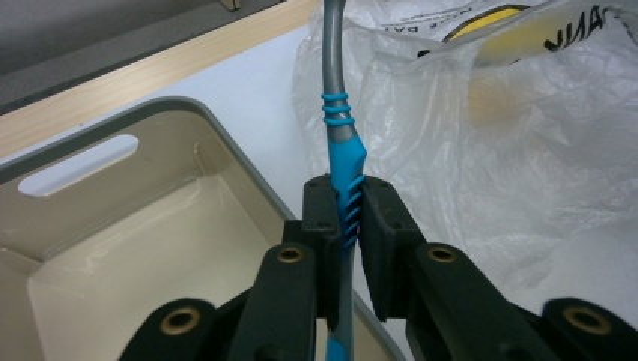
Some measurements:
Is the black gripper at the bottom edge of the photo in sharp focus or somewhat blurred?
The gripper parts nearest the camera look somewhat blurred.
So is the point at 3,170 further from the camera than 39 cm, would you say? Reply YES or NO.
NO
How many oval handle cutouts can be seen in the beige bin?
One
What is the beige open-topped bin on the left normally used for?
Holding or storing things
